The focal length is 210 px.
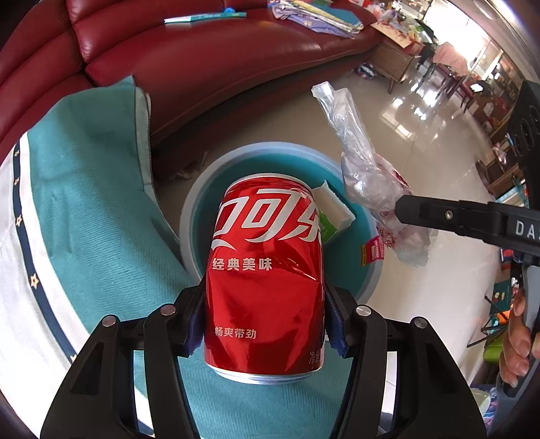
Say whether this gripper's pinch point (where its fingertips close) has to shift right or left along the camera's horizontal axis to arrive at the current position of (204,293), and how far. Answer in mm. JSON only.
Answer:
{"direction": "left", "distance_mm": 27}

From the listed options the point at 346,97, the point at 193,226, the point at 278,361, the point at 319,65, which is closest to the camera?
the point at 278,361

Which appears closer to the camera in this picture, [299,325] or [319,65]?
[299,325]

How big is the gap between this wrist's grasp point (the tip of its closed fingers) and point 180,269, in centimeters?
6.3

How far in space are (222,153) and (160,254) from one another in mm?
671

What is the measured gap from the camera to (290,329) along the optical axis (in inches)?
2.89

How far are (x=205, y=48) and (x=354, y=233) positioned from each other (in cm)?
53.4

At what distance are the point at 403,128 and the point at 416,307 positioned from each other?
3.672 feet

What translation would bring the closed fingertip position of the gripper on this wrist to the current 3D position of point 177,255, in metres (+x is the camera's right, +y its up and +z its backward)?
(-0.082, 0.001, -0.053)

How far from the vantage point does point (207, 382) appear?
0.340 ft

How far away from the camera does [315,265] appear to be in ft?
0.292

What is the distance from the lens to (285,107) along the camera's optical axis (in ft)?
2.959

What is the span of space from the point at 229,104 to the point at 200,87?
136mm

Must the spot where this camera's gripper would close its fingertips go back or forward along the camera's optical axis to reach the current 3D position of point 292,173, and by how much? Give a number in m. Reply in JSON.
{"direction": "forward", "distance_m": 0.156}

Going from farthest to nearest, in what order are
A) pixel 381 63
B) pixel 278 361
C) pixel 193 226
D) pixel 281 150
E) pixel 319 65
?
1. pixel 381 63
2. pixel 319 65
3. pixel 281 150
4. pixel 193 226
5. pixel 278 361

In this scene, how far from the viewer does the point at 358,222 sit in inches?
10.10

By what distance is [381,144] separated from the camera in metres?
0.945

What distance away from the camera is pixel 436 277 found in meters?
0.693

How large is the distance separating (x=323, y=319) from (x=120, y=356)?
0.085m

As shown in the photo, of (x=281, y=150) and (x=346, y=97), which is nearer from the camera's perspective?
(x=346, y=97)

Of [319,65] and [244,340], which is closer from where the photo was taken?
[244,340]

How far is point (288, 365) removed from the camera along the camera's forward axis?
0.066 metres

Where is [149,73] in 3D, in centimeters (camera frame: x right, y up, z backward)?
(-24.0, 30.7, -30.5)

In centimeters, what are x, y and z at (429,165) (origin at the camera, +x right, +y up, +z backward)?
(105.1, 34.1, -97.6)

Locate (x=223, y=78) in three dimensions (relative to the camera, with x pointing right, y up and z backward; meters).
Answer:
(-0.093, 0.327, -0.397)

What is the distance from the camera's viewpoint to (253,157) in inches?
9.95

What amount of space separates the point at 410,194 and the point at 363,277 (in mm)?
130
